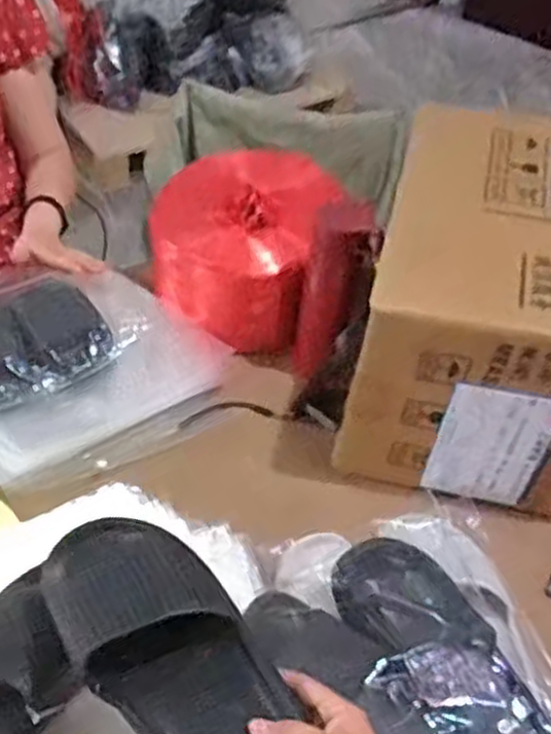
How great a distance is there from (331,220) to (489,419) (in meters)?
0.268

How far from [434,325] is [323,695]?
0.392m

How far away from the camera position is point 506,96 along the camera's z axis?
2.595 m

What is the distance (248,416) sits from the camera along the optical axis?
0.972 meters

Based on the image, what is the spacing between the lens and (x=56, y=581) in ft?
1.859

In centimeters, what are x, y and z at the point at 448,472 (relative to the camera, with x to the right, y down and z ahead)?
(18.2, 11.9, 88.6)

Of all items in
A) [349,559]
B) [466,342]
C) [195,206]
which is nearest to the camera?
[349,559]

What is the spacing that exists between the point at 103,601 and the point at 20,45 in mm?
946

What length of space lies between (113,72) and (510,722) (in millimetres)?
2064

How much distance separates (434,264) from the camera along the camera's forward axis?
0.974 m

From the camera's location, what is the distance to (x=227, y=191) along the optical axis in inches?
43.47

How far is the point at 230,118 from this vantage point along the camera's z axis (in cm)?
149.8

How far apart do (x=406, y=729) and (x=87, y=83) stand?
80.92 inches

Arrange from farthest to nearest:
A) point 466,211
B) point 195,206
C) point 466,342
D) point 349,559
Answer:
point 195,206, point 466,211, point 466,342, point 349,559

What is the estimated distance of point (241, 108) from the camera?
1.489 meters

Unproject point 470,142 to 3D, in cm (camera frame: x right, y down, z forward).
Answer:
(19.5, -21.8, 95.5)

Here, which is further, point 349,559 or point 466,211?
point 466,211

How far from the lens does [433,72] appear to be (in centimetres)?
266.2

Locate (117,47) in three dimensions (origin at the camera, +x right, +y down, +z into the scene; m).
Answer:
(-0.427, -0.793, 2.312)

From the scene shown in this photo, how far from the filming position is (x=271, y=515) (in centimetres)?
89.2

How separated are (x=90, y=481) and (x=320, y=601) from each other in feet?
1.036

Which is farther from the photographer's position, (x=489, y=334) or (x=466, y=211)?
(x=466, y=211)
